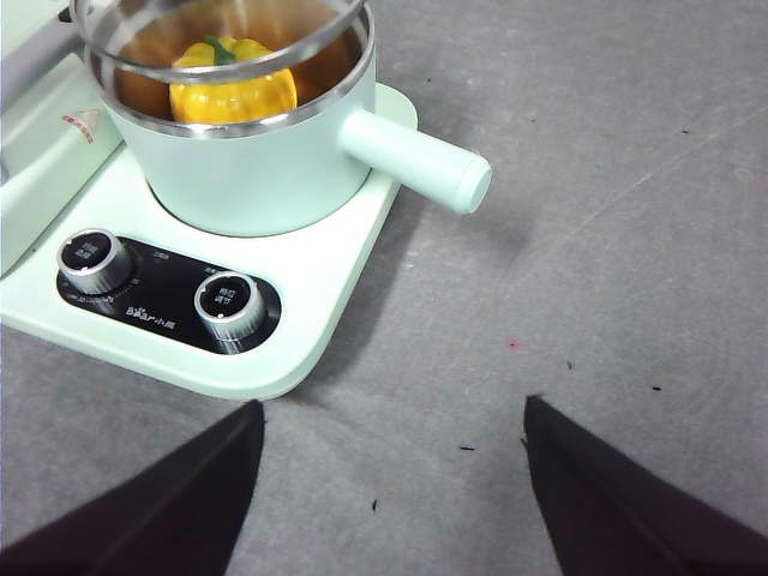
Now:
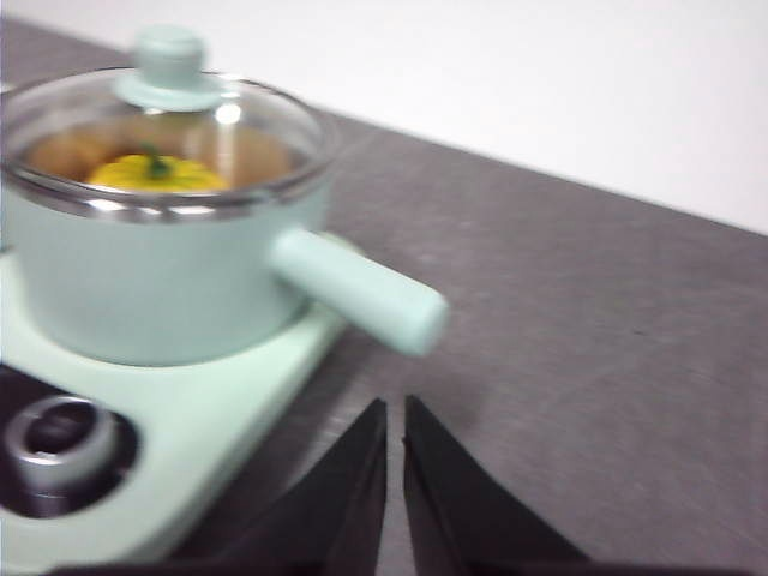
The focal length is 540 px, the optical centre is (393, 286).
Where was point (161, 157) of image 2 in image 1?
[221, 41]
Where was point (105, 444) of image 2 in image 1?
[256, 301]
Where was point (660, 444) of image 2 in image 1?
[691, 238]
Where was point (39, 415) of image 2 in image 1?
[208, 289]
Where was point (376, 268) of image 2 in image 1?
[430, 141]
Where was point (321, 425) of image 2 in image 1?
[400, 259]
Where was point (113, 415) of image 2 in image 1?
[253, 279]
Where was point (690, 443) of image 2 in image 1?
[720, 234]
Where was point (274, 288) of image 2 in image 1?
[346, 160]
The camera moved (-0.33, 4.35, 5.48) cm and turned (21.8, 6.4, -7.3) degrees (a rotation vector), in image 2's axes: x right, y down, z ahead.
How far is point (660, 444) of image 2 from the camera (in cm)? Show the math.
Same point in image 1: (691, 238)
Lens distortion: small
Without the rotation = (691, 238) rotated by (-21.8, -6.4, 7.3) degrees = (620, 480)
Disparity in x = 620 − 660 = -40 px
Pixels from centre = 620 − 393 = 227 px
Depth = (focal length × move right − pixels from centre × move ahead) / disparity = (540 × (-0.33) − 227 × 5.48) / (-40) = (-178.2 − 1243.96) / (-40) = -1422.16 / (-40) = 35.6 cm
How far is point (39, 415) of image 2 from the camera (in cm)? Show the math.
Same point in image 1: (208, 289)
Lens distortion: small
Without the rotation = (208, 289) rotated by (-21.8, -6.4, 7.3) degrees = (108, 479)
Disparity in x = 108 − 39 = 69 px
Pixels from centre = 108 − 393 = -285 px
Depth = (focal length × move right − pixels from centre × move ahead) / disparity = (540 × (-0.33) − (-285) × 5.48) / 69 = (-178.2 − (-1561.8)) / 69 = 1383.6 / 69 = 20.1 cm
